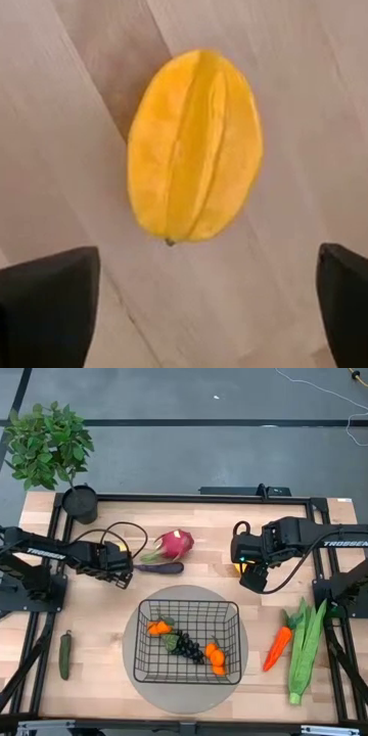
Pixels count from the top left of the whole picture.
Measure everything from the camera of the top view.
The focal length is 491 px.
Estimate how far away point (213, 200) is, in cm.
24.1
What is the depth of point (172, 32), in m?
0.28
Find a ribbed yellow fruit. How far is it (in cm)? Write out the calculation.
Pixel: (194, 148)
Endpoints: (195, 50), (195, 240)
Span in pixels = 240 - 50 = 190 px
Real span ≈ 9.7 cm
Depth = focal length × real span / span in pixels = 491 × 9.7 / 190 = 25.1 cm
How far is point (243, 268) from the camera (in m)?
0.32
